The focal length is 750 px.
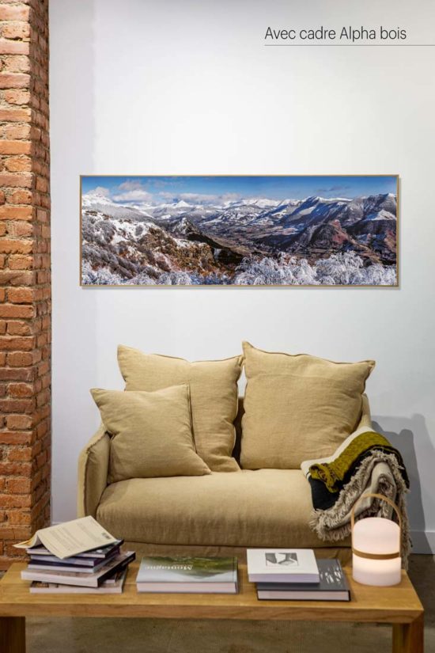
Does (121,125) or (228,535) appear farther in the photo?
(121,125)

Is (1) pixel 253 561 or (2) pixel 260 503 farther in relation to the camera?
(2) pixel 260 503

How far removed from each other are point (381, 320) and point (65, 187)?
72.7 inches

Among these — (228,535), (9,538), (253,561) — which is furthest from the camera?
(9,538)

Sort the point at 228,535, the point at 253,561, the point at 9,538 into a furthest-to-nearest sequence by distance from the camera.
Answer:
the point at 9,538
the point at 228,535
the point at 253,561

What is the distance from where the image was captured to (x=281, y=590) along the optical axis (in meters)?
2.26

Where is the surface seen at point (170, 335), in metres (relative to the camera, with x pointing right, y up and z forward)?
(-0.26, -0.05, 4.10)

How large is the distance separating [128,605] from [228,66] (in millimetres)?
2834

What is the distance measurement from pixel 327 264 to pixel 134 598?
7.51ft

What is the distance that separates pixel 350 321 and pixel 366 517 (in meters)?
1.32

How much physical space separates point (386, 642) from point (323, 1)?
3102 mm

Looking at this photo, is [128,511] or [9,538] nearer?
[128,511]

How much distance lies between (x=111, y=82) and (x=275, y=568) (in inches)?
109

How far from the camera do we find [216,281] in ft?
13.4

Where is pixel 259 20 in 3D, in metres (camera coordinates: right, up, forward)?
(0.22, 1.61, 3.96)

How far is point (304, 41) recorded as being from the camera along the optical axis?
156 inches

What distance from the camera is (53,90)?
158 inches

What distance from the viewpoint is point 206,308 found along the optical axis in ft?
13.4

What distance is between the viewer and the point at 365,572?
2.37 m

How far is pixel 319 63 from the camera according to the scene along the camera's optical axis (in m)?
3.97

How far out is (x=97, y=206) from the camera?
4062 mm

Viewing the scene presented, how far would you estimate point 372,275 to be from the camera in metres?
4.03

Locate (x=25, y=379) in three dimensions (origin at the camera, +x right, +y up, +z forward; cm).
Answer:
(-93, -26, 367)
